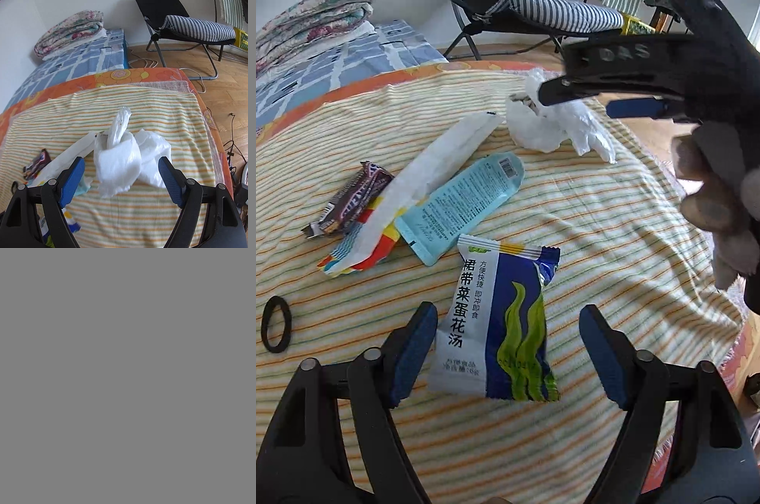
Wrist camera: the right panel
Question: What is the distance between the camera and the striped yellow blanket at (601, 240)?
Answer: 176mm.

Question: Give an estimate of the distance between the striped yellow blanket at (601, 240) and the light blue pouch at (462, 205).
Answer: 108mm.

Question: From the camera's point of view, is the long white wrapper at (427, 179) or the point at (479, 266) farther away?
Answer: The long white wrapper at (427, 179).

Question: Checking: how far is the dark candy wrapper at (351, 204) from my camera right now?
Answer: 141mm.

Question: depth from camera for the light blue pouch at (462, 205)
Answer: 155mm.

Question: Of the two, the point at (469, 435) and the point at (309, 241), which one is farther back?
Answer: The point at (309, 241).

Question: How far off is the point at (567, 278) from whoever took this picture?
Answer: 157mm.

Question: Compare the depth of the point at (473, 300) and the point at (663, 307). Which is farther?
Answer: The point at (663, 307).

